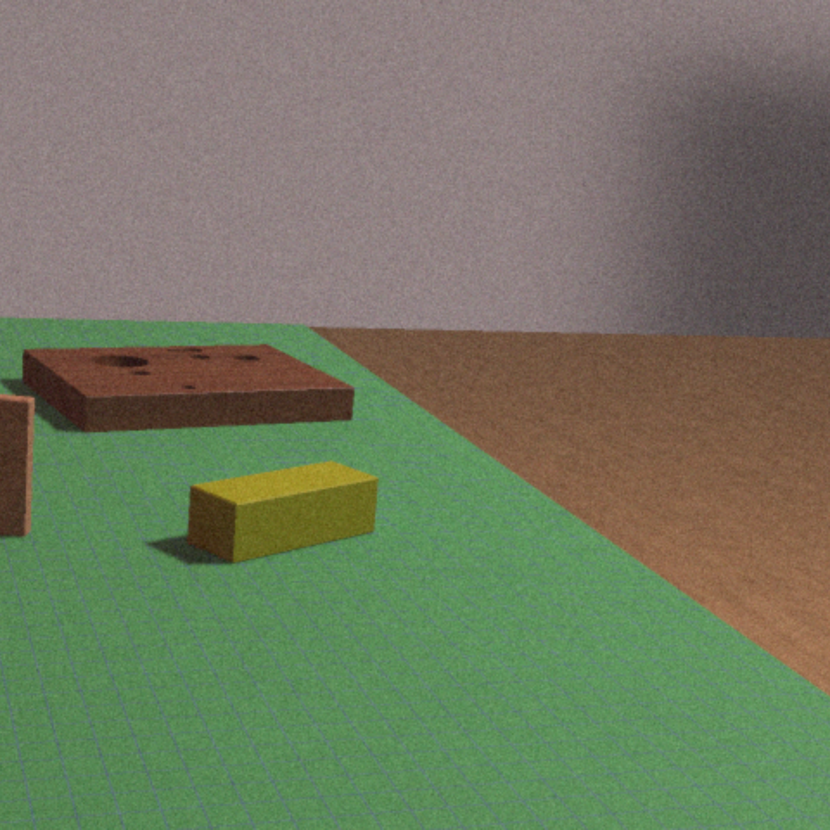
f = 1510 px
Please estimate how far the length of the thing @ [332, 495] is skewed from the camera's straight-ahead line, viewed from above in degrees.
43°
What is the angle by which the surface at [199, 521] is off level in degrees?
90°
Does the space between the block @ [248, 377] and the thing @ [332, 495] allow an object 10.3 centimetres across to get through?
yes
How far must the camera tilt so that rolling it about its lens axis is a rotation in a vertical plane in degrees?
13°
